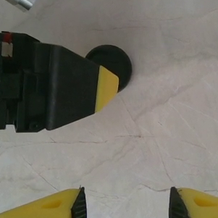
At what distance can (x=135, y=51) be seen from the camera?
28.6cm

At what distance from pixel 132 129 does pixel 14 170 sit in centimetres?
14.8

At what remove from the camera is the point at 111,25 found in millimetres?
299

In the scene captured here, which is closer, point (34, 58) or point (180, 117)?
point (34, 58)

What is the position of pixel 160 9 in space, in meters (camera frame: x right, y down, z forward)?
(0.052, -0.100, 0.279)

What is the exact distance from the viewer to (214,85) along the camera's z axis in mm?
252

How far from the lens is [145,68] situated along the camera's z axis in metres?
0.280

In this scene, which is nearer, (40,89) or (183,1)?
(40,89)

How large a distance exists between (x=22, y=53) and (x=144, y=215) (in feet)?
0.589

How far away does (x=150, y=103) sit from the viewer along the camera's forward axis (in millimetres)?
274

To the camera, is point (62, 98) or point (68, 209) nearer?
point (68, 209)

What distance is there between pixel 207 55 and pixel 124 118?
9.9 cm

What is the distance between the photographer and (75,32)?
1.038ft

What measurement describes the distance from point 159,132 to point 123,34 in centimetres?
10.6

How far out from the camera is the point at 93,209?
28.7 cm

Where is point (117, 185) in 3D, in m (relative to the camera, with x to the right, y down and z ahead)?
(0.008, 0.074, 0.280)

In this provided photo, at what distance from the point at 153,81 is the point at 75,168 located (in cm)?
12.0

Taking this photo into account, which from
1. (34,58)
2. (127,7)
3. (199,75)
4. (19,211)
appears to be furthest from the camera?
(127,7)

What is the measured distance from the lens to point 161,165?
0.869ft

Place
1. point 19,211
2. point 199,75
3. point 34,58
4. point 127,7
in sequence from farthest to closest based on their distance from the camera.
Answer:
point 127,7 → point 199,75 → point 34,58 → point 19,211

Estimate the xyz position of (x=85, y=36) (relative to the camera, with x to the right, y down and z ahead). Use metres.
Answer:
(-0.025, -0.080, 0.311)

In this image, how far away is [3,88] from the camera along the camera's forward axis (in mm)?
187

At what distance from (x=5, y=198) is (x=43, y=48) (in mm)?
214
